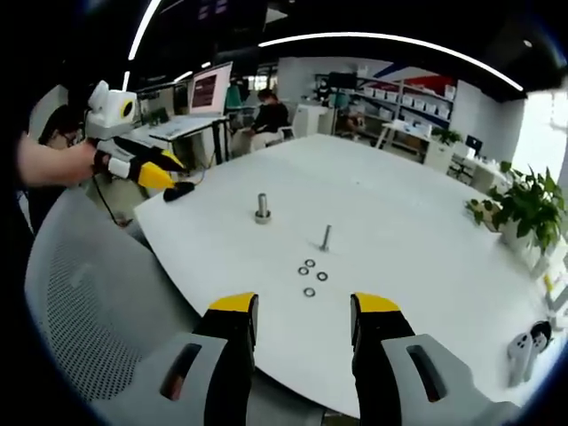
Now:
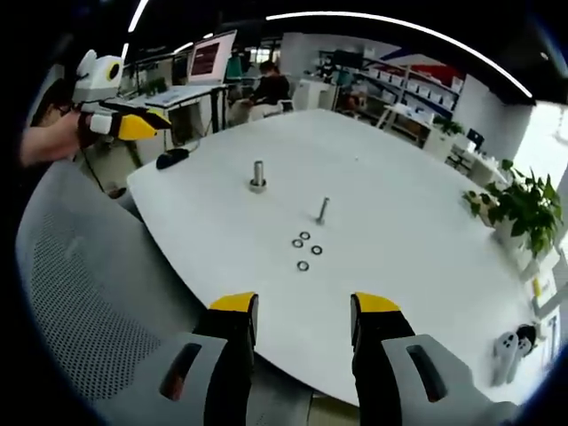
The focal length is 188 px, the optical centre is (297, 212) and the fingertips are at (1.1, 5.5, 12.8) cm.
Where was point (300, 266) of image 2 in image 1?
[307, 293]
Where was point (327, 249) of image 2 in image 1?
[332, 275]
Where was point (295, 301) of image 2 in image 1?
[301, 325]
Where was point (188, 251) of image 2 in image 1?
[198, 280]
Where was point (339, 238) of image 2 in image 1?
[344, 263]
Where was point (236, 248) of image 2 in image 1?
[244, 277]
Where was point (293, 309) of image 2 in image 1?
[300, 332]
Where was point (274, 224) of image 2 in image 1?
[280, 253]
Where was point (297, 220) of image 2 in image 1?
[302, 248]
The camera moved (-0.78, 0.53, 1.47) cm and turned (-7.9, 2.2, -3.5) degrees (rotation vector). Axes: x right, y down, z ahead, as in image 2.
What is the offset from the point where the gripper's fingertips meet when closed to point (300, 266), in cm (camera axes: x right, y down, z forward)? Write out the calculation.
In image 1: (307, 293)
Lens distortion: small
Corrected for the turn = (307, 293) rotated by (7.9, -2.2, 3.5) degrees = (296, 264)
Shift in x = 296 - 300 = -4 px, too small to triangulate
Depth ~ 28.3 cm
Right of the camera ~ 0.6 cm
Down from the camera ~ 8.4 cm
From the fingertips = (right, down, depth) - fingertips = (0.6, 8.4, 28.3) - (1.1, 5.5, 12.8) = (-0.5, 2.9, 15.5) cm
Between the fingers? no
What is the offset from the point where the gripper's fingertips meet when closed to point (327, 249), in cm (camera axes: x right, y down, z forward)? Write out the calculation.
In image 1: (332, 275)
Lens distortion: small
Corrected for the turn = (332, 275) rotated by (7.9, -2.2, 3.5) degrees = (320, 249)
Shift in x = 320 - 327 = -7 px, too small to triangulate
Depth ~ 31.2 cm
Right of the camera ~ 5.1 cm
Down from the camera ~ 6.3 cm
From the fingertips = (right, down, depth) - fingertips = (5.1, 6.3, 31.2) - (1.1, 5.5, 12.8) = (4.0, 0.8, 18.4) cm
Between the fingers? no
